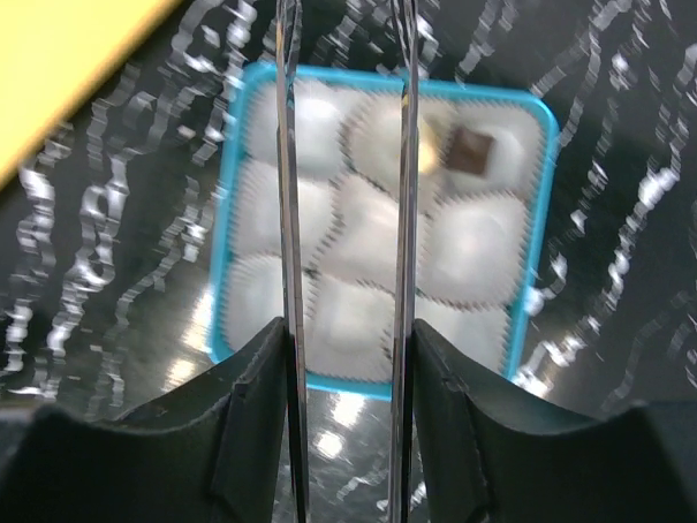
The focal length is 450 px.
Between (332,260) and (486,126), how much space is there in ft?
0.421

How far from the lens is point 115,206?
0.330 m

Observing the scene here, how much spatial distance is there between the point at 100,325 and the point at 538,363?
320 mm

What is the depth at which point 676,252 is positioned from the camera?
0.297 m

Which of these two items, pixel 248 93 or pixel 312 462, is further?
pixel 312 462

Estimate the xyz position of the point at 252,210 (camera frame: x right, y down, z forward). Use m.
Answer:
(-0.062, -0.033, 0.295)

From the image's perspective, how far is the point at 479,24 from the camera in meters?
0.300

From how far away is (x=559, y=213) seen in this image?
0.994ft

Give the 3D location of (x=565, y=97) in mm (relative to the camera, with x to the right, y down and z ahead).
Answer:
(144, -109, 298)

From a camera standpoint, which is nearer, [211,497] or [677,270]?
[211,497]

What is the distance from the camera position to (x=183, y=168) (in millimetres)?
324

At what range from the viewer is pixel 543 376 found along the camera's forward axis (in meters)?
0.310

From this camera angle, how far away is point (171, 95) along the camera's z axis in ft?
1.055

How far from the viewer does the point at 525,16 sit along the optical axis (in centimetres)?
29.7

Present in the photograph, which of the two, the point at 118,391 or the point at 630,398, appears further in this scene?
the point at 118,391

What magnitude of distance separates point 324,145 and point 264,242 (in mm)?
74

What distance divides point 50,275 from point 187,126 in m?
0.154

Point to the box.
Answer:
(542, 219)
